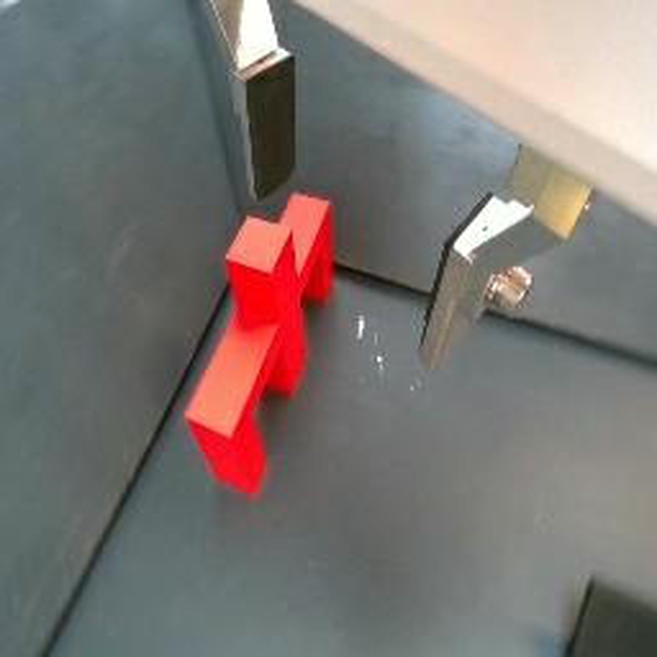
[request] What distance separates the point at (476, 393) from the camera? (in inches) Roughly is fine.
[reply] That's 12 inches.
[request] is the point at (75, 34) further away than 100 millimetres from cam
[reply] Yes
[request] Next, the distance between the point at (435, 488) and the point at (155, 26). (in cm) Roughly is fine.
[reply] Somewhere around 36 centimetres.
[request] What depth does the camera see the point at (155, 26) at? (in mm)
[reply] It's roughly 346 millimetres from the lens.
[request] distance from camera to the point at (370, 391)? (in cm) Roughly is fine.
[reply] Estimated at 30 centimetres.
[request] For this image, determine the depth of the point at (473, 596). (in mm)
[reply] Around 234 millimetres.
